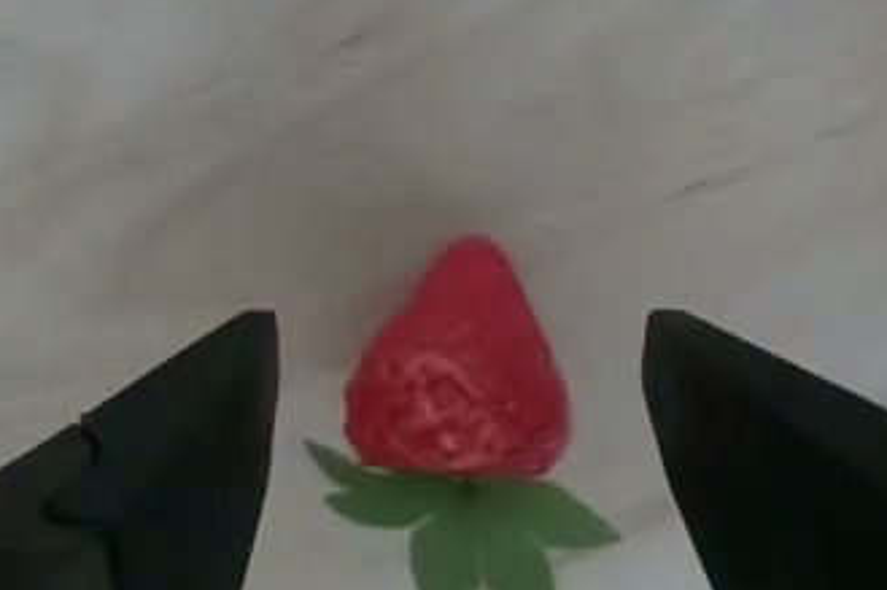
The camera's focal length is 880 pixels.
<question>Quick one: depth of the small strawberry near x=459, y=373 (inches)? Number only.</question>
<answer>4.3</answer>
